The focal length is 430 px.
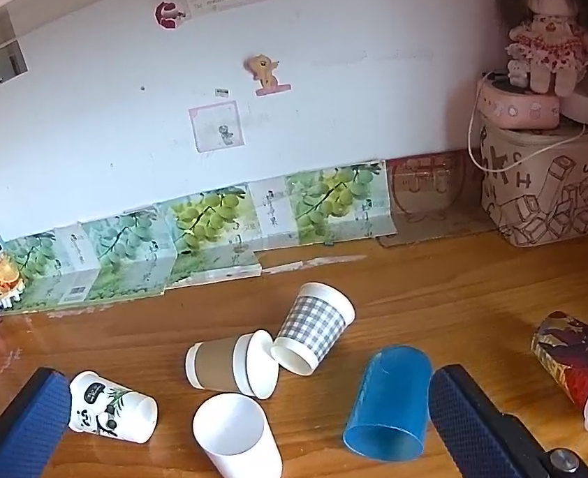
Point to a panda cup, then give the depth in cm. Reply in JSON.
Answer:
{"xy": [111, 416], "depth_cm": 38.4}

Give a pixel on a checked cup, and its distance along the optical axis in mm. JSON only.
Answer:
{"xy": [313, 326], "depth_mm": 446}

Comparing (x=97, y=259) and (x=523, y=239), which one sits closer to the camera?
(x=523, y=239)

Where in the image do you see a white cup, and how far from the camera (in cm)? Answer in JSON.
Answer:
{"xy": [239, 442], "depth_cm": 32.3}

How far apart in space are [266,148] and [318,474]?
0.45 metres

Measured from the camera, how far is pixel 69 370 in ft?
1.71

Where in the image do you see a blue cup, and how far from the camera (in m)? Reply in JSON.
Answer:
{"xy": [387, 412], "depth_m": 0.336}

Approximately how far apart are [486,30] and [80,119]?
24.77 inches

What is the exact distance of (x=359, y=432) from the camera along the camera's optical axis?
1.192 feet

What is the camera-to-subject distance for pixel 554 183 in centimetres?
50.8

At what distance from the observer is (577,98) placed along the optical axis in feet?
1.55

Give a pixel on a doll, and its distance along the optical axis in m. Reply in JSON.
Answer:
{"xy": [550, 38], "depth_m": 0.446}

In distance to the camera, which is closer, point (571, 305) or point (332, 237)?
point (571, 305)

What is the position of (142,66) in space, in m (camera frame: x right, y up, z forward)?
(-0.212, 0.249, 0.557)

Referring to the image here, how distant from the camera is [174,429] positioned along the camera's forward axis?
42.2cm

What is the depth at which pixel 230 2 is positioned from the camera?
51.6 cm

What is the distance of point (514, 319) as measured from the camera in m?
0.46

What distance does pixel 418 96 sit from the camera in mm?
592

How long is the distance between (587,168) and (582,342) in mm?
280

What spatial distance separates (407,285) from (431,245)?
3.75 inches

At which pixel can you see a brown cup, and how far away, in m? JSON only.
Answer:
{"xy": [230, 367], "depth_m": 0.416}

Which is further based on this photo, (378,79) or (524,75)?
(378,79)

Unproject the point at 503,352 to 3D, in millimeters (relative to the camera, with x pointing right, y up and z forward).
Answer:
(235, -123, 426)
